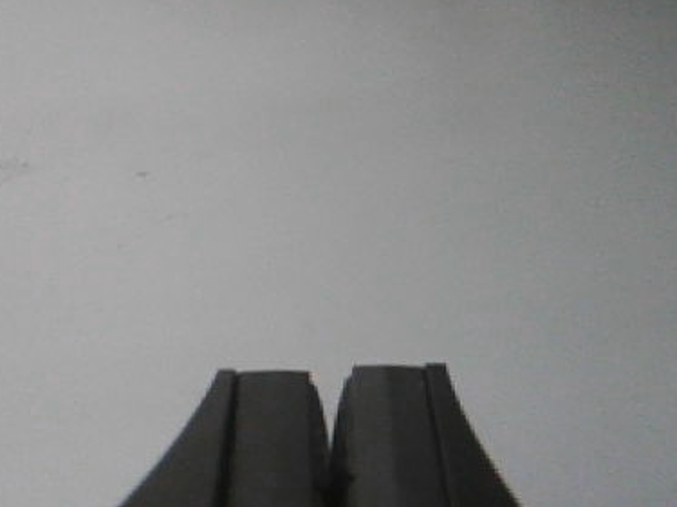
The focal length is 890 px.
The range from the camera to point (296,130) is 2.11 metres.
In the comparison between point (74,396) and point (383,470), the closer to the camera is point (383,470).
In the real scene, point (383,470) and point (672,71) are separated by 2.58 metres, point to point.
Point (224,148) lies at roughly 2.03 metres from the camera.
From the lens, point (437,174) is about 1.97 metres away.
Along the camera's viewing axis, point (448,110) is 2.23 metres out.
